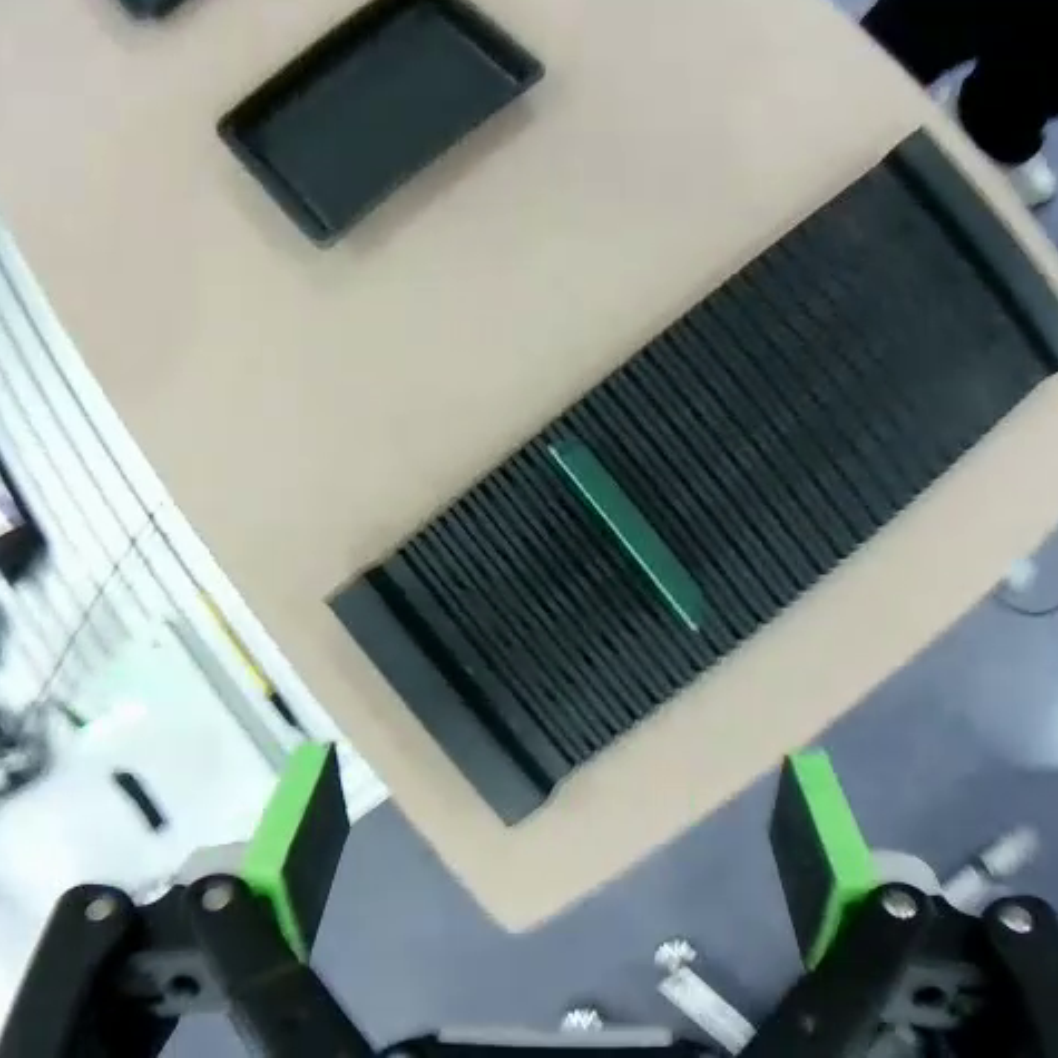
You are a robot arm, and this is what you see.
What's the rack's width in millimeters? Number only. 175
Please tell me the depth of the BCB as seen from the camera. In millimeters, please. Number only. 447
